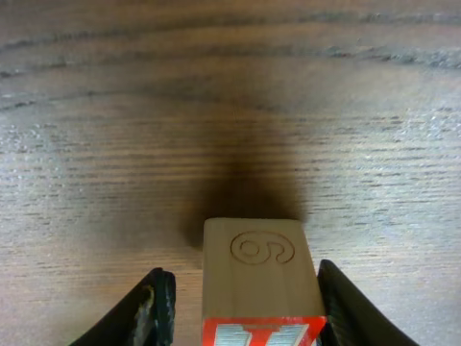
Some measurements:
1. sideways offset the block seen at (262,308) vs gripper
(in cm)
0.8 cm right
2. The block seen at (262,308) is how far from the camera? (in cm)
about 7.1 cm
